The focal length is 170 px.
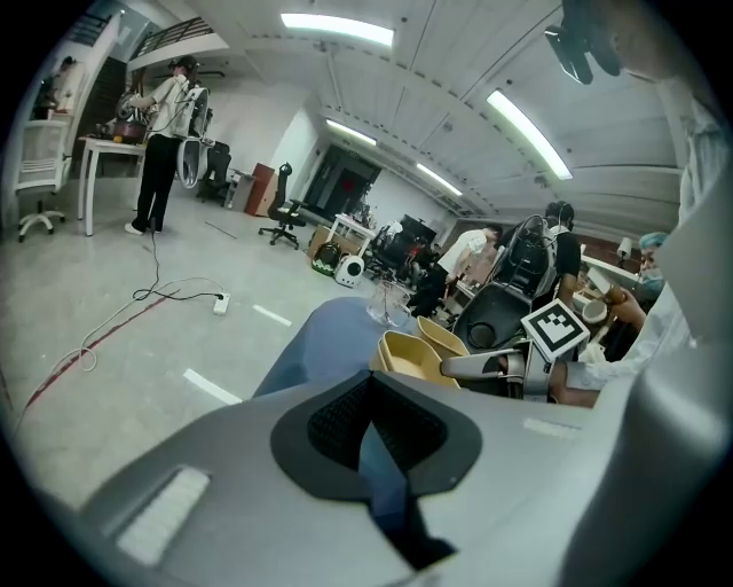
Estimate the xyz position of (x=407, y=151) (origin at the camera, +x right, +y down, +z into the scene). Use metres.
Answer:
(0.832, -2.972, 3.128)

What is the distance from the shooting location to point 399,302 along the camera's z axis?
1.328 ft

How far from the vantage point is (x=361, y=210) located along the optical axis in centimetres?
311.3

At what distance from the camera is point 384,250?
11.207 ft

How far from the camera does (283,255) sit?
2057 mm

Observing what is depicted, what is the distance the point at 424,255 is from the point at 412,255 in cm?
37.3

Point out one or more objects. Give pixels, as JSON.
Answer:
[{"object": "cable", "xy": [172, 291]}]

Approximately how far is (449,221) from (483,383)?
17.908 ft

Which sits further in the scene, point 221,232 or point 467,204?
point 467,204

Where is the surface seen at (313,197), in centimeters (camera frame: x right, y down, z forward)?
(-167.0, -275.6, 473.7)

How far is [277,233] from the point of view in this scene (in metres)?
2.33

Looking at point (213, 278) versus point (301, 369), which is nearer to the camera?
point (301, 369)

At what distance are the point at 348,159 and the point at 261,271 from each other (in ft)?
15.17

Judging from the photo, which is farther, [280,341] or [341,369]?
[280,341]

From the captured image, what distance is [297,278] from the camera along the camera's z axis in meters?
1.76

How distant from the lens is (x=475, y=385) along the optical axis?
0.18m

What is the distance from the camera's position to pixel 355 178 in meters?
4.57

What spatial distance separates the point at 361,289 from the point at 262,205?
253.4 centimetres
